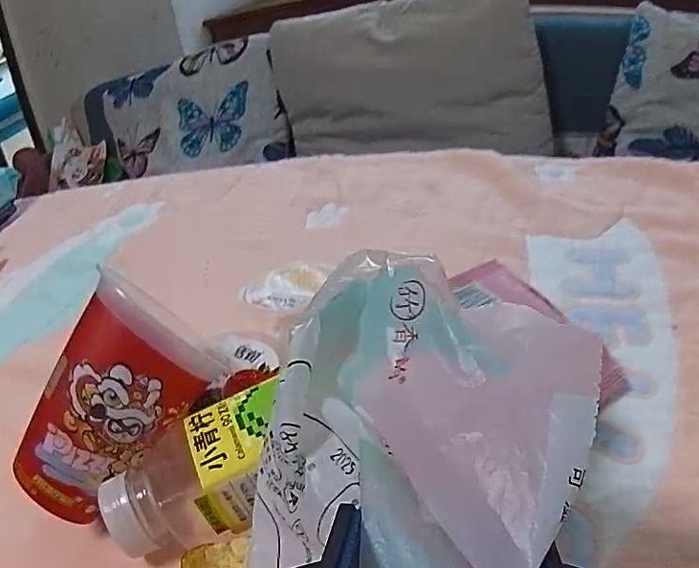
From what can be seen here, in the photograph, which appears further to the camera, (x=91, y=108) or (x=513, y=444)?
(x=91, y=108)

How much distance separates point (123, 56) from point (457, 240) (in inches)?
65.79

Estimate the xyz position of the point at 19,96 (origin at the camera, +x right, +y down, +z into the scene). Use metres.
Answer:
(-1.286, -0.760, 1.945)

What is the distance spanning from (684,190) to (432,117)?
77.9 cm

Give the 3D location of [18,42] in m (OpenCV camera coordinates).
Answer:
(-1.245, -0.928, 1.811)

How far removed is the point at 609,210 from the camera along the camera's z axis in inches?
17.42

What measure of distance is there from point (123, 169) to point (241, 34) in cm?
57.2

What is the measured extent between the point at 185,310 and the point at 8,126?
3016 millimetres

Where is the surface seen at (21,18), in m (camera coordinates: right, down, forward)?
(-1.213, -0.996, 1.749)

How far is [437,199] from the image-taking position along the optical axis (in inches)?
20.00

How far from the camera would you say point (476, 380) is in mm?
109

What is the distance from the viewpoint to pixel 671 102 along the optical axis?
38.48 inches

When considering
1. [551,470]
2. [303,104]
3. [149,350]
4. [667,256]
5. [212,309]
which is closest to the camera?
[551,470]

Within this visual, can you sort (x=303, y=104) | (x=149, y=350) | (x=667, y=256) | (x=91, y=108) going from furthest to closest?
(x=91, y=108) → (x=303, y=104) → (x=667, y=256) → (x=149, y=350)

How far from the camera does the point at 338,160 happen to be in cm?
63.2

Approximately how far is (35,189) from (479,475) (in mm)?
1774

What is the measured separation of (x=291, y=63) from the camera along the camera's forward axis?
4.260 ft

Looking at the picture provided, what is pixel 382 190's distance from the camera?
545 millimetres

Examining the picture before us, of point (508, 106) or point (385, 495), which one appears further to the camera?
point (508, 106)

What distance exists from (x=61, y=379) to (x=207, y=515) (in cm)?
9.8

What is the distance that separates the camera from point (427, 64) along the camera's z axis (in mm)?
1146

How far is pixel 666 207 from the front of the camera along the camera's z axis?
0.428 m

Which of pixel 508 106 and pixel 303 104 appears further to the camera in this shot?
pixel 303 104
